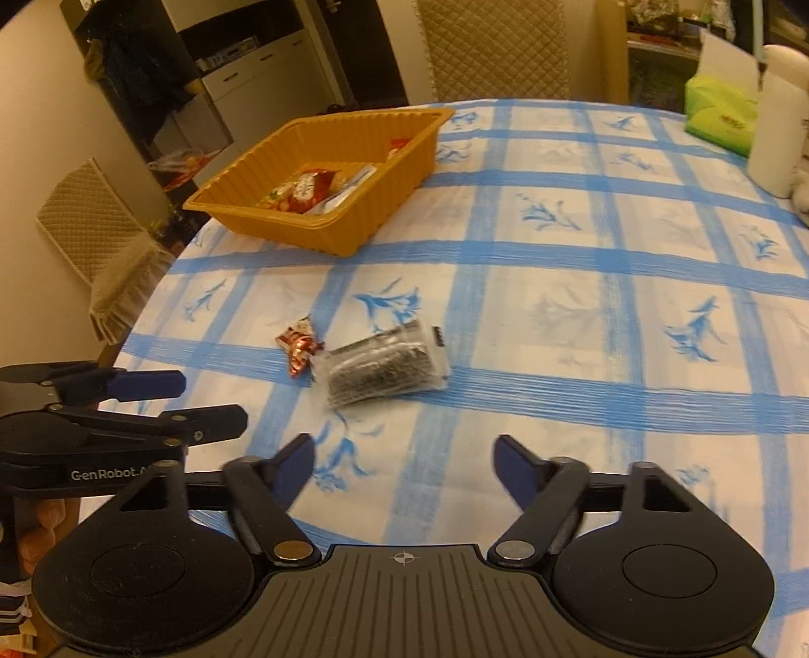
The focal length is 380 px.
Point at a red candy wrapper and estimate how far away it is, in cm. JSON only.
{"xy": [299, 347], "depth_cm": 26.0}
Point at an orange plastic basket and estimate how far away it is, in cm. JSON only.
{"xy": [384, 202], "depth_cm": 31.7}
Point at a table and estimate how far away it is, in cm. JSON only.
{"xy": [244, 291], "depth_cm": 34.6}
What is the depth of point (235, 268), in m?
0.376
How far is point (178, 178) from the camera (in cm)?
177.9
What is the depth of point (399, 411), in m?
0.229
